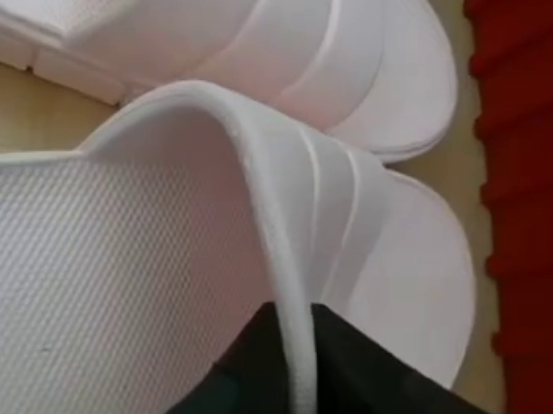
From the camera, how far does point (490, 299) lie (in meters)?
0.224

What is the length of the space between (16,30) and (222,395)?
97 mm

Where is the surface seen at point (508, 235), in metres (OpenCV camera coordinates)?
(0.097, 0.012, 0.221)

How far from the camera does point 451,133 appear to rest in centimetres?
23.3

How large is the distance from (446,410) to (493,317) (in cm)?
17.7

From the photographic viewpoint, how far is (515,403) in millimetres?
209

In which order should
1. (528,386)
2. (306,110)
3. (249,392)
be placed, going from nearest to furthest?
(249,392), (306,110), (528,386)

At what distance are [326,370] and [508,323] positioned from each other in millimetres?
166

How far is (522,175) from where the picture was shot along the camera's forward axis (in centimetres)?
21.7

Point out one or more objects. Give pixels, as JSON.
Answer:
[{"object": "strap", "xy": [279, 219]}]

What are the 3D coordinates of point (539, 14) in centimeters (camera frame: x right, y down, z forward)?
(10.6, -7.8, 21.7)

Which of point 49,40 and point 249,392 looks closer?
point 249,392

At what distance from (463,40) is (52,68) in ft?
0.640

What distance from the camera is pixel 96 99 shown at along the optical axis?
0.452 feet

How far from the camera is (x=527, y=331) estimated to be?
209mm

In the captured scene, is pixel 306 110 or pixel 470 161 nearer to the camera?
pixel 306 110

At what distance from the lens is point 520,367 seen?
0.686 ft

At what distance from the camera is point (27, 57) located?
0.399ft
